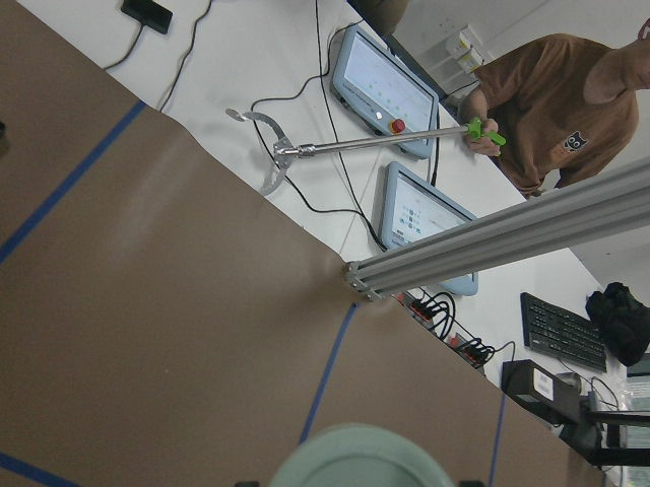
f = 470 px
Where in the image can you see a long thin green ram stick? No long thin green ram stick in this image
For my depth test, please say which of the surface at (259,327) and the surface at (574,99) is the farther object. The surface at (574,99)
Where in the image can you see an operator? (553,96)
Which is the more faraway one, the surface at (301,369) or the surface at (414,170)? The surface at (414,170)
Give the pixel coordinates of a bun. Bun not visible
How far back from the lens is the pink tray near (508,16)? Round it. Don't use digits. Pink tray not found
